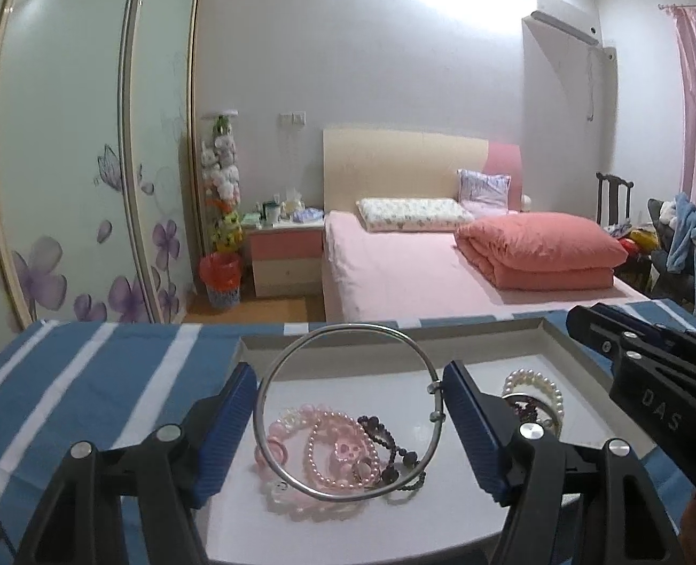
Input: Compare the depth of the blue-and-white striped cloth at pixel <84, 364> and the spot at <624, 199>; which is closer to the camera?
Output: blue-and-white striped cloth at pixel <84, 364>
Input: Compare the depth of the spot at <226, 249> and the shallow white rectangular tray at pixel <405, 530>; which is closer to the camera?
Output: shallow white rectangular tray at pixel <405, 530>
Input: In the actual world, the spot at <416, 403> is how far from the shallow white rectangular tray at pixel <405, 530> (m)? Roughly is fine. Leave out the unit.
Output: 0.12
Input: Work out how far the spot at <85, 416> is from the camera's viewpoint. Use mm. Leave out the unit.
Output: 209
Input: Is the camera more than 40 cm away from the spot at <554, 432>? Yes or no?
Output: No.
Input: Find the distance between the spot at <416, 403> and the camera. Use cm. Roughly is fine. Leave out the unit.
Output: 26
